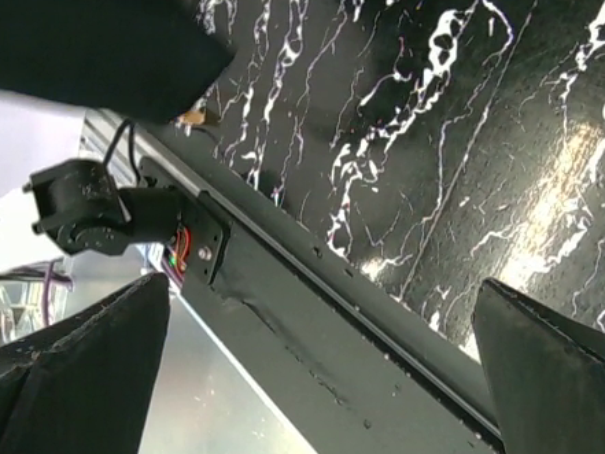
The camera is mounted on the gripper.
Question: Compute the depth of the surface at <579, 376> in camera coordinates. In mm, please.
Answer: 85

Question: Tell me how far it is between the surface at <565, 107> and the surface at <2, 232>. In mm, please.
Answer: 470

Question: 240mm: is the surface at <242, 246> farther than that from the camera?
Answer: Yes.

